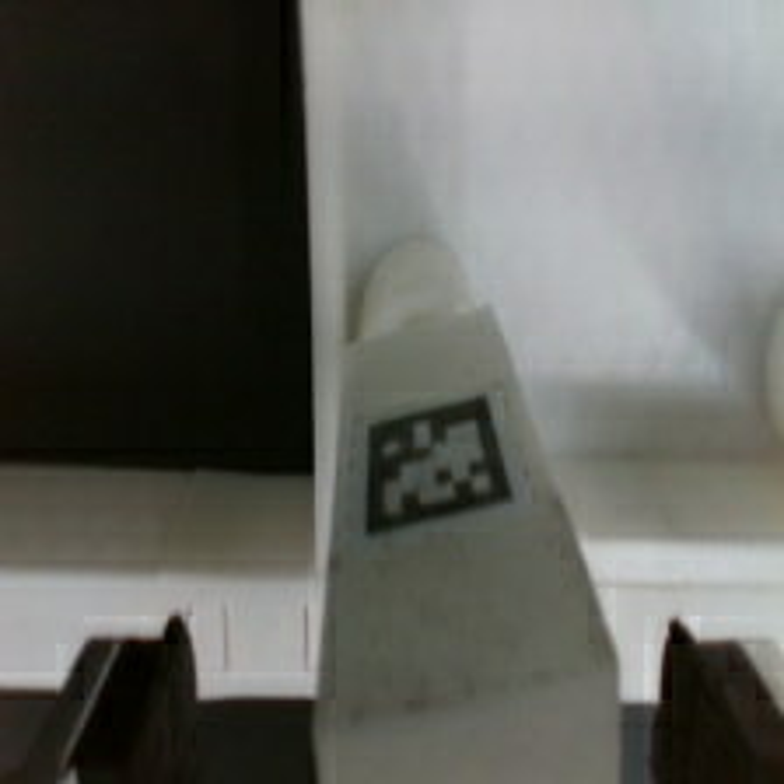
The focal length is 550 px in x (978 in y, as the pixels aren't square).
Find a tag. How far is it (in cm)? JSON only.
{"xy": [435, 463], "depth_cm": 8.6}
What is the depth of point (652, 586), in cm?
14.3
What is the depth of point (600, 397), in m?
0.161
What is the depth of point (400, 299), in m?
0.128
